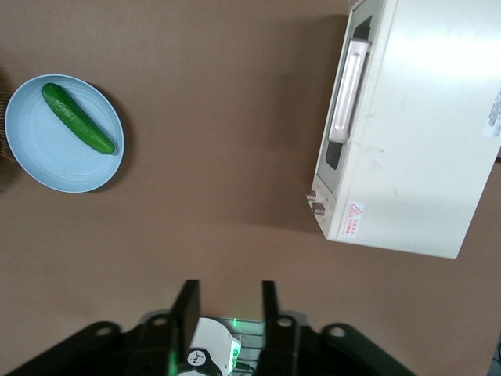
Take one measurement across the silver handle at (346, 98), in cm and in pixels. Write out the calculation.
Actual size ≈ 13.1 cm
Opposite edges: (336, 141), (360, 40)
Apparent size = √((360 − 336)² + (141 − 40)²) = 104 px
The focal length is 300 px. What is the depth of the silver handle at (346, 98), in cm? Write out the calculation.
Depth = focal length × actual size / apparent size = 300 × 13.1 / 104 = 37.8 cm
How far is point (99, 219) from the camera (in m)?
0.652
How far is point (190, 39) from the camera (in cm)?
55.5
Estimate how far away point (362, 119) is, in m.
0.393
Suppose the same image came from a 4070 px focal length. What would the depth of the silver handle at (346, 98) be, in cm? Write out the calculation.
Depth = focal length × actual size / apparent size = 4070 × 13.1 / 104 = 512.7 cm
